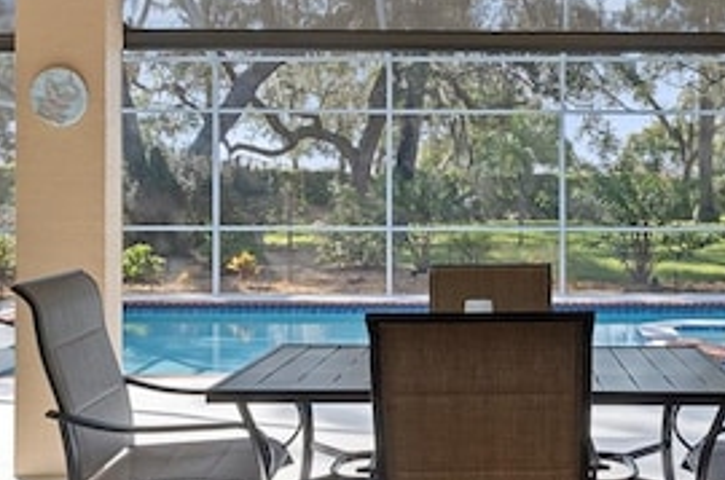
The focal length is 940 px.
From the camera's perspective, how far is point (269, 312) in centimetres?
1059

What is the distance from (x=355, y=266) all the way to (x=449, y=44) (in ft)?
19.1

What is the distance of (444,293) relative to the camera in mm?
3696

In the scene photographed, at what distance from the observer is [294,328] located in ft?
33.3

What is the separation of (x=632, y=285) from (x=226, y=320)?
14.9ft

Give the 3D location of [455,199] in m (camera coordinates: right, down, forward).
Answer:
(1.04, -0.45, 10.28)

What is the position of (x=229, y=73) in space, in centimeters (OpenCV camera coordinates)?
(-137, -178, 1035)

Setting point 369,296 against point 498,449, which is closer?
point 498,449

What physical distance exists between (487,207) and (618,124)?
5.65 feet

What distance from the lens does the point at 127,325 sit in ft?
35.1

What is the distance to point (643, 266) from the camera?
1054 centimetres

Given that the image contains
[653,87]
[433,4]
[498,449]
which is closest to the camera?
[498,449]

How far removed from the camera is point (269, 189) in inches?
415

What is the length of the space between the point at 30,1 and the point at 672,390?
3677 mm

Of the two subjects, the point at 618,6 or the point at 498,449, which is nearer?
the point at 498,449

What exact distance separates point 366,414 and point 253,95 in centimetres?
531

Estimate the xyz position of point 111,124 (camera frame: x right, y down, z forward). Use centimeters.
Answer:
(-122, -58, 492)

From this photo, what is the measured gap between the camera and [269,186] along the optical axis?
10537 millimetres

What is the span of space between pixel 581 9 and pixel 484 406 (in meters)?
6.57

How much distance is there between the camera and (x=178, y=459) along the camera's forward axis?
3336 mm

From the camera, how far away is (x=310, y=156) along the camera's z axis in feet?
34.0

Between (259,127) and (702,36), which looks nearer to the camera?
(702,36)

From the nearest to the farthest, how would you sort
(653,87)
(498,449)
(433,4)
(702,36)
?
(498,449) < (702,36) < (433,4) < (653,87)
